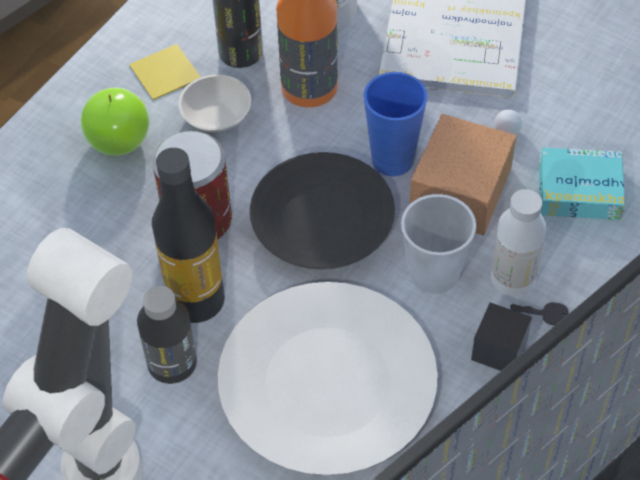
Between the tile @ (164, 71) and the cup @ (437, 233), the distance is 40 centimeters.
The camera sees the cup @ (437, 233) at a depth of 144 centimeters.
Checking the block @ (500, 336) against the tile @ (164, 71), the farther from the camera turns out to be the tile.
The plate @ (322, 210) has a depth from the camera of 149 centimeters.
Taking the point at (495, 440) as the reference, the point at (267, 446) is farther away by 41 centimeters.
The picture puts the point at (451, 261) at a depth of 137 centimeters.
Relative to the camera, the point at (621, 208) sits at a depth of 147 centimeters.
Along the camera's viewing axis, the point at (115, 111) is 150 centimeters out.
